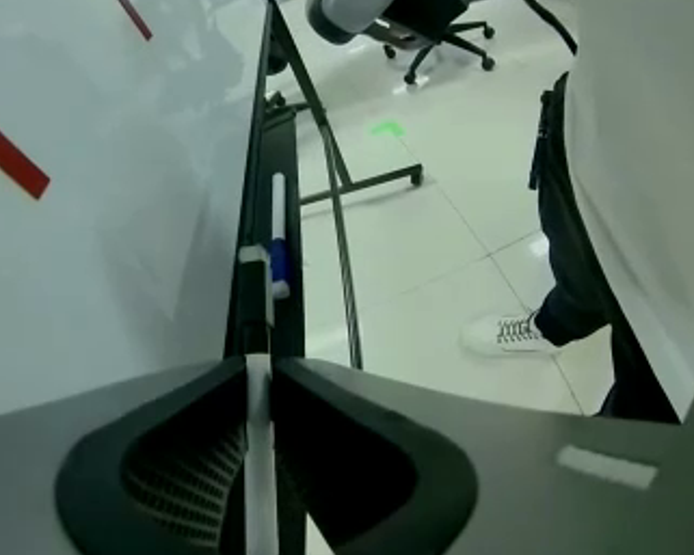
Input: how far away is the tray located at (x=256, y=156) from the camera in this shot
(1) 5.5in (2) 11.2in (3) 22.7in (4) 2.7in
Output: (2)
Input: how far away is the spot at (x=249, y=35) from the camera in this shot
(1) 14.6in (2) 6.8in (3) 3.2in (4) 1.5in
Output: (1)
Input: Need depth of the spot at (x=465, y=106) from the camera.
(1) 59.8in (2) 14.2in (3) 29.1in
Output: (1)
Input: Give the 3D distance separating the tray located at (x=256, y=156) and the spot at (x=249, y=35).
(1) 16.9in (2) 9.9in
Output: (2)
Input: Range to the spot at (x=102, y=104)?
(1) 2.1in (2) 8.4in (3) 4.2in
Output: (3)
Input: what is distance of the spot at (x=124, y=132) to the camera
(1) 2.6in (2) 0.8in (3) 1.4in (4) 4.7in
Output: (4)
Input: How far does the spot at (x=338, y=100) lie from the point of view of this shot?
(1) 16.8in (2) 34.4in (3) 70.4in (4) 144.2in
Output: (3)
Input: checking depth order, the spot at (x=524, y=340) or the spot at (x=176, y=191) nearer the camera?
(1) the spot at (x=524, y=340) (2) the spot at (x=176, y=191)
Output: (2)
